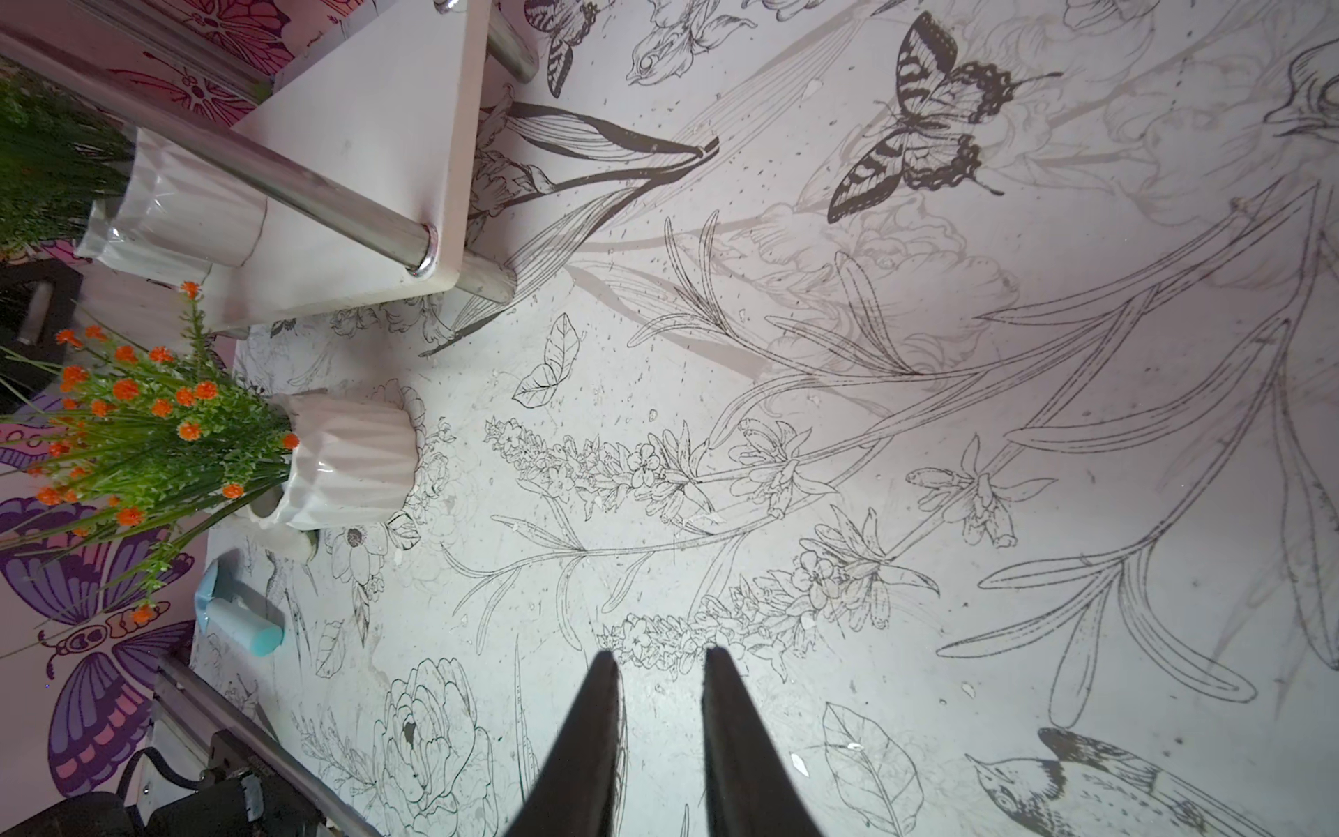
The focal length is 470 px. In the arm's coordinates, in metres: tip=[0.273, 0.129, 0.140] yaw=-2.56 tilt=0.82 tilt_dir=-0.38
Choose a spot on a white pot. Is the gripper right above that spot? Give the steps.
White pot: at (356, 457)
Spot straight below the gripper: (817, 584)
Gap right in the picture ≈ -0.298 m
Gap up in the picture ≈ 0.060 m
Picture right, in the arm's axes = (cos(yaw), sin(yaw)) = (cos(-2.56), sin(-2.56)) = (-0.836, -0.549)
Picture up, in the arm's axes = (-sin(yaw), cos(yaw)) = (0.549, -0.836)
Move = gap right × picture right + gap up × picture up = -0.298 × (-0.836, -0.549) + 0.060 × (0.549, -0.836) = (0.282, 0.113) m
New position = tip + move = (0.273, 0.129) + (0.282, 0.113) = (0.555, 0.242) m
Distance to move = √(0.282² + 0.113²) = 0.304 m
Lined up (within 0.02 m)? 0.304 ≥ 0.02, so no
